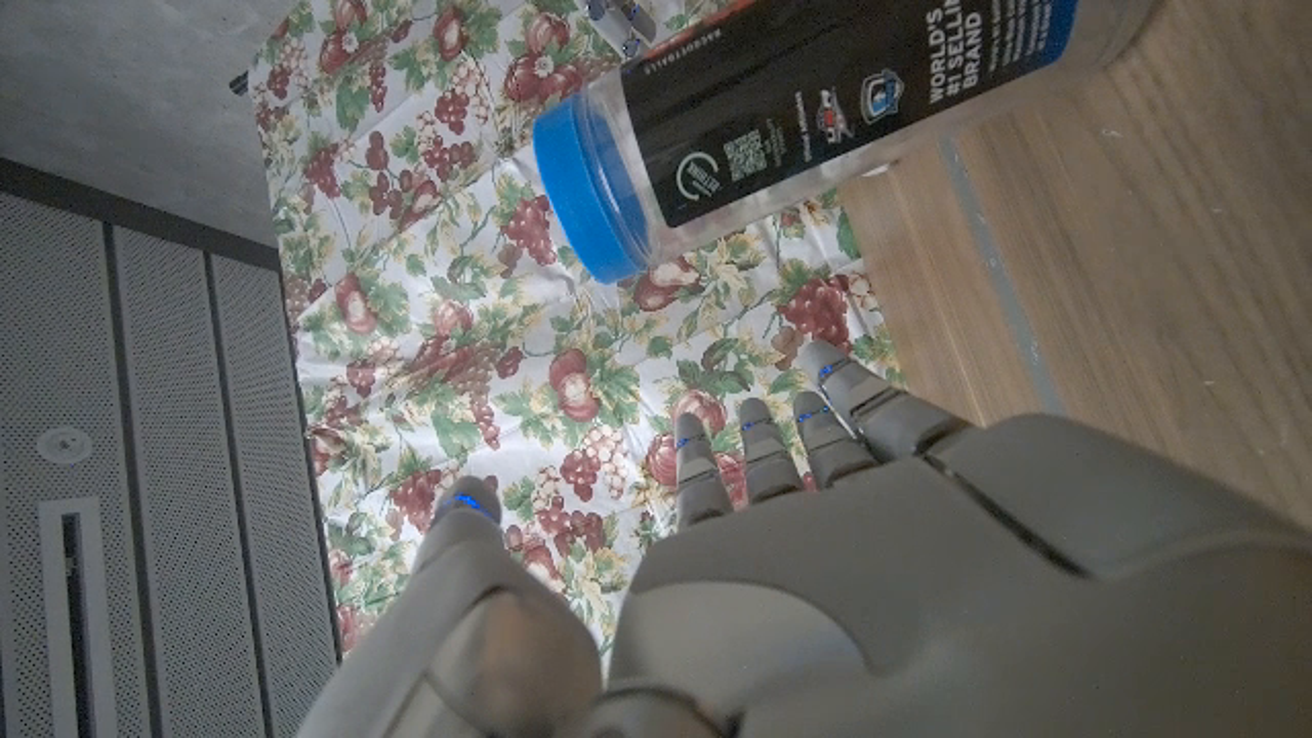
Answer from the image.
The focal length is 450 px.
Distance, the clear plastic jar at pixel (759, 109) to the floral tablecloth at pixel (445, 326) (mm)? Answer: 674 millimeters.
